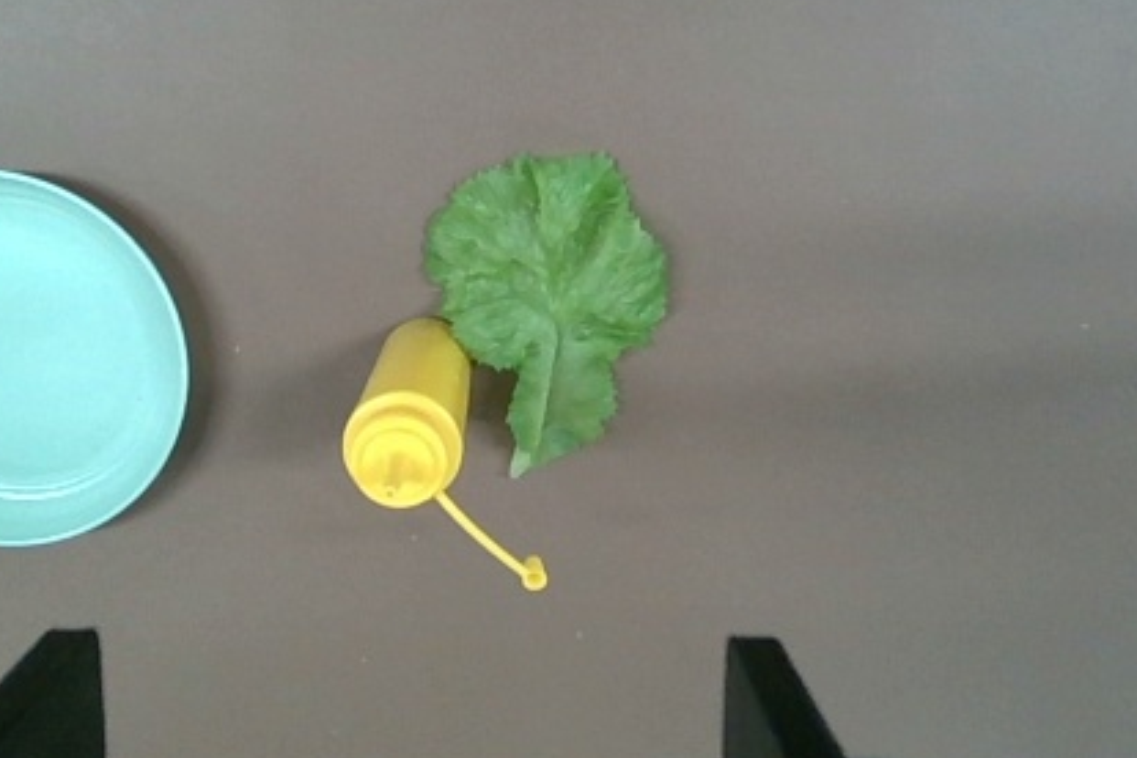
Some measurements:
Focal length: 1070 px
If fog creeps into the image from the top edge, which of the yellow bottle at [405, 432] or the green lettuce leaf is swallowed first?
The green lettuce leaf
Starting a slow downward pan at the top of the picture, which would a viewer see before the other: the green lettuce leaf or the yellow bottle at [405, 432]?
The green lettuce leaf
